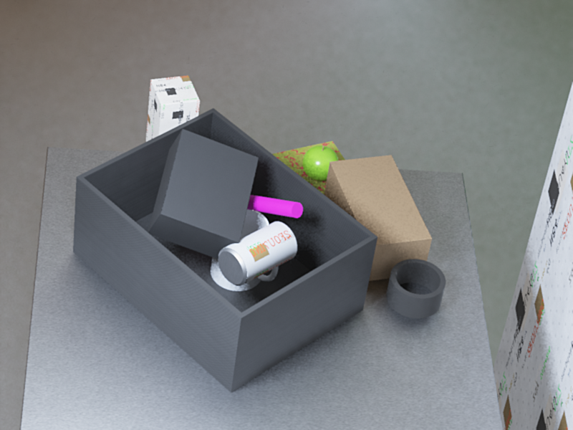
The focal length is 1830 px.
The z-distance from the camera to the can at (258, 254) is 2.91 m.
In this image, the depth of the point at (345, 317) is roughly 3.03 m.
With the box at (380, 209) set to zero depth, the point at (136, 53) sits at 1.62 m.
Measured from the camera, the point at (284, 341) is 2.93 m away.
The estimated distance from the point at (284, 341) to the can at (258, 254) is 0.15 m.
In camera coordinates, the point at (168, 285) has a depth of 2.90 m.
Looking at the point at (425, 153) and the point at (257, 162), what sits nearer the lens is the point at (257, 162).
